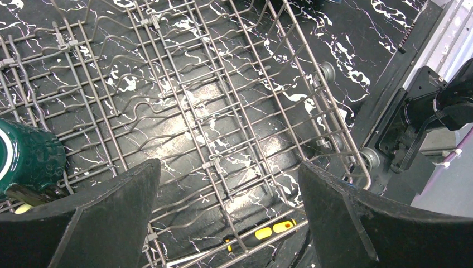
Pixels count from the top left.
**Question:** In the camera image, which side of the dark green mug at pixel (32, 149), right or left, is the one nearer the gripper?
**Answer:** right

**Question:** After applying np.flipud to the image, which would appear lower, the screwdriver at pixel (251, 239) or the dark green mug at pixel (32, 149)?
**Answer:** the dark green mug

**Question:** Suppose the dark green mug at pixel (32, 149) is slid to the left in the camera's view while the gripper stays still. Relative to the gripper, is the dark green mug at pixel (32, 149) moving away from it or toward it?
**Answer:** away from it

